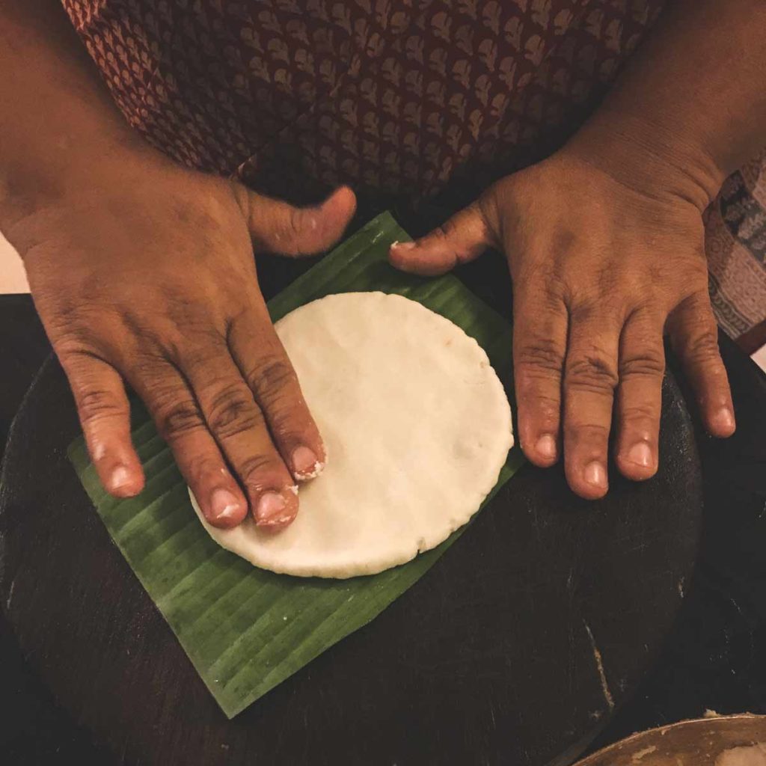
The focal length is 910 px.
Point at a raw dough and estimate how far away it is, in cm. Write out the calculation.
Pixel: (383, 437)
Endpoints: (332, 575), (429, 311)
Size in pixels = sqrt((429 - 332)^2 + (575 - 311)^2) = 281 px
Actual size: about 13.6 cm
Distance = focal length * actual size / size in pixels = 910 * 13.6 / 281 = 44.0 cm
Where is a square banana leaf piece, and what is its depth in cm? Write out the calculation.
Pixel: (237, 592)
Endpoints: (191, 661), (406, 236)
Size in pixels = sqrt((406 - 191)^2 + (661 - 236)^2) = 476 px
Actual size: about 22.3 cm
Distance = focal length * actual size / size in pixels = 910 * 22.3 / 476 = 42.6 cm
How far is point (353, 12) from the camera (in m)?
0.420
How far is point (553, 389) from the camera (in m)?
0.448
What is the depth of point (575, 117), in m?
0.499
